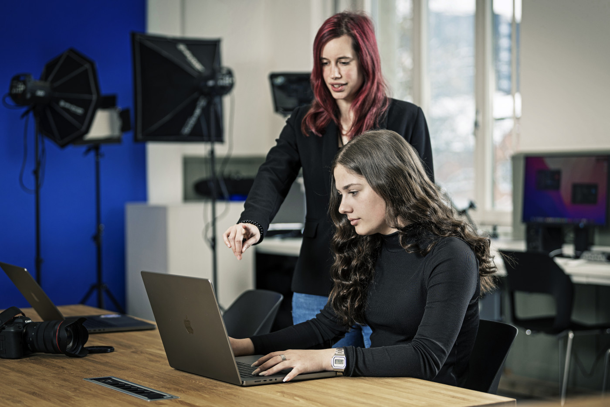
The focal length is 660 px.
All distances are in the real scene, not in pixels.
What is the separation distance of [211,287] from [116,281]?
389cm

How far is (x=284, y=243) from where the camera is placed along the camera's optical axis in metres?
4.29

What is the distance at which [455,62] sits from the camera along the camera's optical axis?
462 centimetres

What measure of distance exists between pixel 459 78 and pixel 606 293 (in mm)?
1809

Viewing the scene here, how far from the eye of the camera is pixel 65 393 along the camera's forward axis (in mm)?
1282

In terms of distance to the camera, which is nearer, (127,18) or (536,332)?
(536,332)

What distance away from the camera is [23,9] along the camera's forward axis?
4.43 meters

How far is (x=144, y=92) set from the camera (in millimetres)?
3980

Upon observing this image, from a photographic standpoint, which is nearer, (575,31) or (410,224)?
(410,224)

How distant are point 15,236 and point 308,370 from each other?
11.9 feet

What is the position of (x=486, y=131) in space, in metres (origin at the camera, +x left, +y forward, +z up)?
(-1.21, 4.40, 0.48)

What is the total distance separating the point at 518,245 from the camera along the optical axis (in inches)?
149

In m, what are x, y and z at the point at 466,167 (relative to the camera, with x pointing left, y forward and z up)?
(-1.12, 4.57, 0.25)

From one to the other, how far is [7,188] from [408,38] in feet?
9.90

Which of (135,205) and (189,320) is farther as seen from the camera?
(135,205)

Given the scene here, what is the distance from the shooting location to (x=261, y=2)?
17.4ft

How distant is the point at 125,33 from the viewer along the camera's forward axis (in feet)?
16.0

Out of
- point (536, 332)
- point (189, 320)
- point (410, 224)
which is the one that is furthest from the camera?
point (536, 332)

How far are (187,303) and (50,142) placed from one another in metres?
3.60

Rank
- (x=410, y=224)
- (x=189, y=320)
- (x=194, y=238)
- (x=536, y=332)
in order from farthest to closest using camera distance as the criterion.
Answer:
(x=194, y=238) > (x=536, y=332) > (x=410, y=224) > (x=189, y=320)

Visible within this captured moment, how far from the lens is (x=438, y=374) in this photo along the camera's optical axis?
145 cm

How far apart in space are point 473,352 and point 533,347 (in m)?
2.51

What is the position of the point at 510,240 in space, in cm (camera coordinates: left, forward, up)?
(-127, 406, -23)
